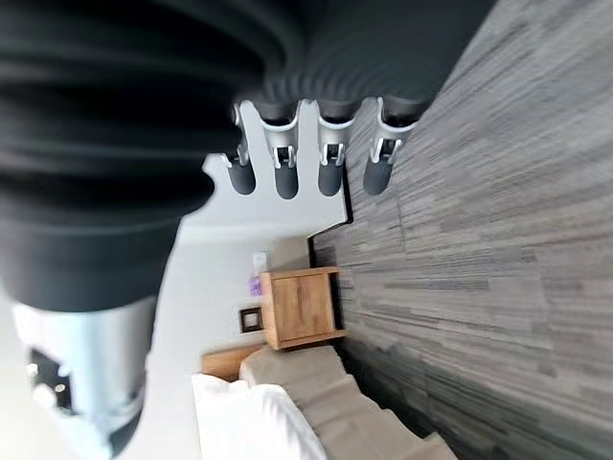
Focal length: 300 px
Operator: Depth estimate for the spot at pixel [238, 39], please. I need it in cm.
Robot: 7 cm.
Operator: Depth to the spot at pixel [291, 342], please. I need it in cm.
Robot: 155 cm.
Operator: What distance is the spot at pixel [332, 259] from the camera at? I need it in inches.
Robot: 67 in.
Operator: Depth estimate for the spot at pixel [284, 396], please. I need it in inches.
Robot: 41 in.
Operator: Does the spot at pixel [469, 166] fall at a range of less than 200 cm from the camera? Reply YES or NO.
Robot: YES.
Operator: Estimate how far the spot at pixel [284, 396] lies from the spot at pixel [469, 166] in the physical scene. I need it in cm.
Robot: 94 cm.
